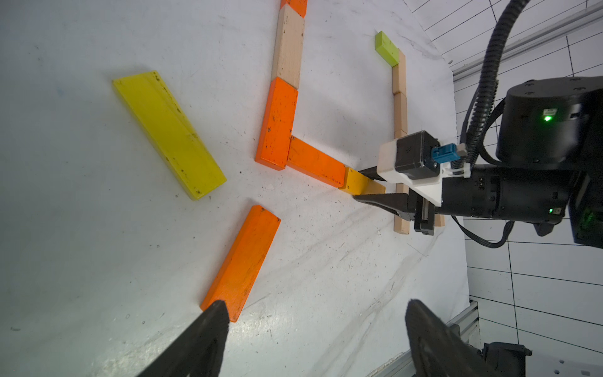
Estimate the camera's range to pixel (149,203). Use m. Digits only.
0.152

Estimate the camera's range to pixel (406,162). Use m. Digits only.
0.180

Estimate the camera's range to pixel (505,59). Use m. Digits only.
0.676

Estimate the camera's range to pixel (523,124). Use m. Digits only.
0.180

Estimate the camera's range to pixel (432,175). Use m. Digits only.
0.185

